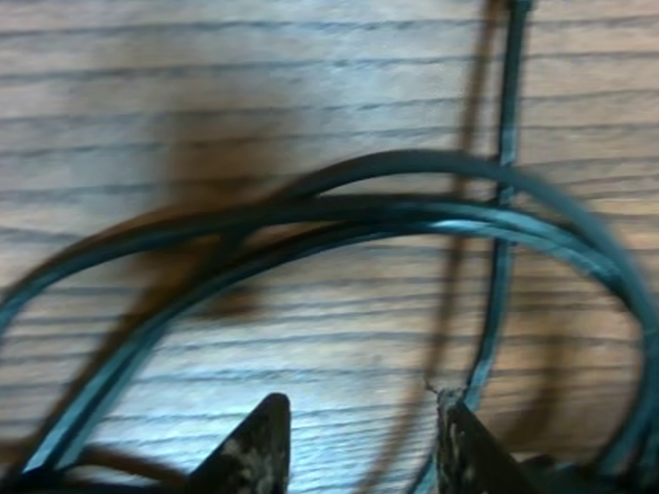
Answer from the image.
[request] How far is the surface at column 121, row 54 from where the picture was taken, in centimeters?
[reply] approx. 10.2 cm
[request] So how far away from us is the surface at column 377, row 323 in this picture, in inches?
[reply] approx. 4.8 in
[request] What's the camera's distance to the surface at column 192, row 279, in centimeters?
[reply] approx. 11.3 cm
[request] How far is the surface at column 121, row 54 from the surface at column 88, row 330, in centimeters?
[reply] approx. 5.7 cm
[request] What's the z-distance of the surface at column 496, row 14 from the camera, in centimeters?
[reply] approx. 11.1 cm
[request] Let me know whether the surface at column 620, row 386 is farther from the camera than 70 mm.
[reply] yep
